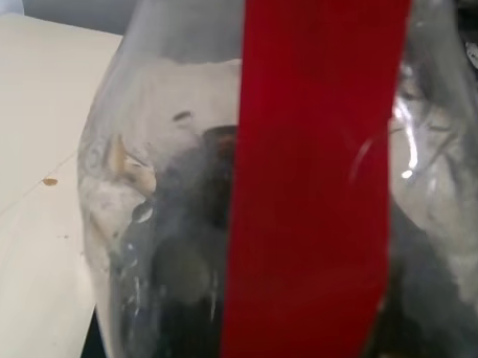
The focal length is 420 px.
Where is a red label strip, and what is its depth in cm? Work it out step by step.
Pixel: (323, 129)
Edge pixels: (238, 133), (387, 143)
Apparent span = √((387 − 238)² + (143 − 133)²) = 149 px
Physical span ≈ 3.1 cm
Distance from the camera = focal length × physical span ÷ apparent span = 420 × 3.1 ÷ 149 = 8.7 cm
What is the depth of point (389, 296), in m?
0.068
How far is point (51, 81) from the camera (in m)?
0.548
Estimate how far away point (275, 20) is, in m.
0.095
